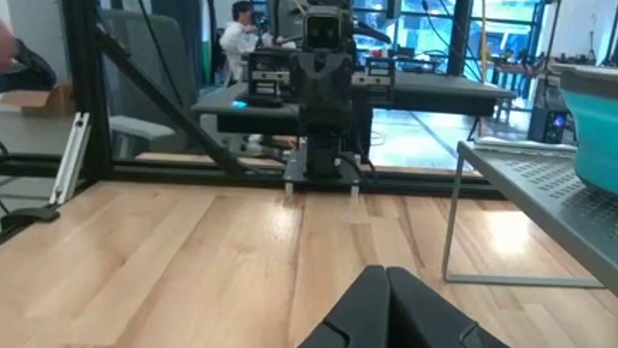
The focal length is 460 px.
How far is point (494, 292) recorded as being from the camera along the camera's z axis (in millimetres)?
466

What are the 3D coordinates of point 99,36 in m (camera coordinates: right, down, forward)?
(-0.300, -0.198, 0.705)

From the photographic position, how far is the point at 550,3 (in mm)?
4108

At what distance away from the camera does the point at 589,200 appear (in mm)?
295

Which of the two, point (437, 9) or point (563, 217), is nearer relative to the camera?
point (563, 217)

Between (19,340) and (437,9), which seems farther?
(437,9)

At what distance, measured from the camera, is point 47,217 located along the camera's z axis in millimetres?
613

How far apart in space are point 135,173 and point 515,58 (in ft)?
14.546

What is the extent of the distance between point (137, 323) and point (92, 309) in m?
0.050

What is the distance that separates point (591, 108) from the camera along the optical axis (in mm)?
269

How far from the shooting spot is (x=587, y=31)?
13.448ft

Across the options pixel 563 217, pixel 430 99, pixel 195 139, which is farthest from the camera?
pixel 430 99

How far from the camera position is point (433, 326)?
0.070 meters

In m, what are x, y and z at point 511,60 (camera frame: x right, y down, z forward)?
(1.983, -1.115, 4.406)

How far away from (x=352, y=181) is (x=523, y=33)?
4307 mm

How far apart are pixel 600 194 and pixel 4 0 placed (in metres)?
4.969

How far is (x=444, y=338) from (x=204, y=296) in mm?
415

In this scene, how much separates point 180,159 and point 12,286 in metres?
0.419

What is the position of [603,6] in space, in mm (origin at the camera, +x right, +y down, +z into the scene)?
(2665, -1521, 4013)

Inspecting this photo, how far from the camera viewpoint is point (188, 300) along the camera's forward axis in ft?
1.452

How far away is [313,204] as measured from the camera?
0.704 metres

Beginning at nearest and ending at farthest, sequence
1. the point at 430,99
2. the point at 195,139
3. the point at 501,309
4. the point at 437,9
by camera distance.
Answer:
the point at 501,309 → the point at 195,139 → the point at 430,99 → the point at 437,9

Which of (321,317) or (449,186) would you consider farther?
(449,186)
